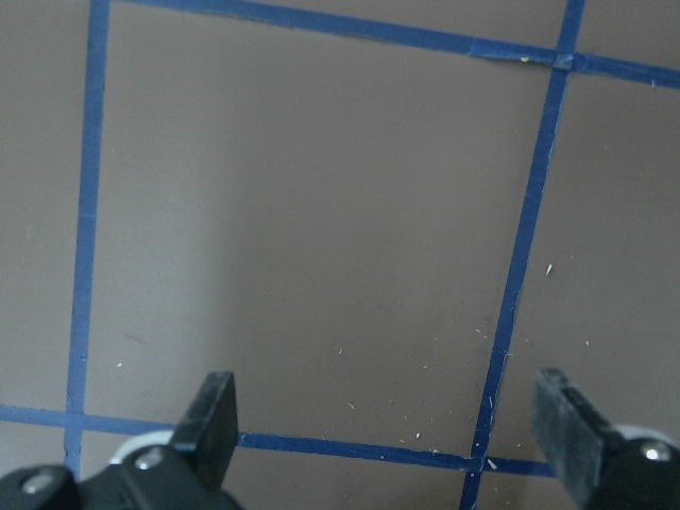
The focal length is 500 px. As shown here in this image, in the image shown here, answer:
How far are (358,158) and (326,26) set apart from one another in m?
0.070

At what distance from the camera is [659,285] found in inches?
11.25

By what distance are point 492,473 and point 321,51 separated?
26.4 cm

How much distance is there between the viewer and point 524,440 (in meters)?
0.299

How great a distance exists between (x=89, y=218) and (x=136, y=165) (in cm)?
3.9

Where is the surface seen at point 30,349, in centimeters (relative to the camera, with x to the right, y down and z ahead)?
(-18.0, 5.4, 28.0)

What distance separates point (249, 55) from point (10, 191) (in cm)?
14.8

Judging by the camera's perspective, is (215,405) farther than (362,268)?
No

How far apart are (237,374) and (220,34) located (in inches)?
7.30

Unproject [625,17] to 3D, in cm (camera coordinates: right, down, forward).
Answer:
(14.6, -12.5, 26.1)

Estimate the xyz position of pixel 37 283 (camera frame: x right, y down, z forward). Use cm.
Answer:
(-17.2, 1.6, 27.4)

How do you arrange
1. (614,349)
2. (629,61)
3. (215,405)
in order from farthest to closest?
1. (614,349)
2. (629,61)
3. (215,405)

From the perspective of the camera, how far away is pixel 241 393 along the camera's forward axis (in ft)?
0.948

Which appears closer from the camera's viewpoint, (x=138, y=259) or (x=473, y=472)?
(x=138, y=259)

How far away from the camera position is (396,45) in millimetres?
259

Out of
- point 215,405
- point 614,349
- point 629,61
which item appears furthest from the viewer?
point 614,349

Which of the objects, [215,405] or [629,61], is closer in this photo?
[215,405]

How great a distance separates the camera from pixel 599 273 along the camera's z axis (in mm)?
283

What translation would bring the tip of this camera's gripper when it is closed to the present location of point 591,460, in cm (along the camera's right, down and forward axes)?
(4.0, 0.5, -5.4)

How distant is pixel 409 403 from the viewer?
29.3cm

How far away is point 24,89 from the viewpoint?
0.257 meters

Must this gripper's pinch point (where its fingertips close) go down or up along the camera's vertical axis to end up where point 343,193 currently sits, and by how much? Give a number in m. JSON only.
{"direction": "up", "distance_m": 0.071}

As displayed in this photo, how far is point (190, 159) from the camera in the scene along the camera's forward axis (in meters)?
0.266

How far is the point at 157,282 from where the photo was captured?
0.907ft

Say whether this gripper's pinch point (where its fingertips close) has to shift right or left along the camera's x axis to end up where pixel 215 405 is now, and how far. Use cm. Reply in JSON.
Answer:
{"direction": "left", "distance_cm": 4.5}

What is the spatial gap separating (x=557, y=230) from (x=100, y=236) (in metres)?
0.253

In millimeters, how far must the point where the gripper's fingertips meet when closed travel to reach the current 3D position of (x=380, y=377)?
135
